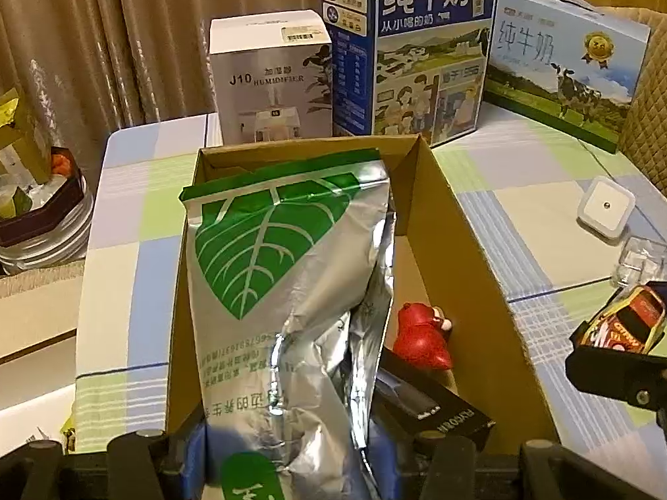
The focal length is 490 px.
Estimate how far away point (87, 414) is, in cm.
40.0
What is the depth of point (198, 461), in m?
0.113
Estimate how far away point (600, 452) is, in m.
0.344
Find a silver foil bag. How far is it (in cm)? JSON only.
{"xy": [290, 249], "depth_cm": 14.0}
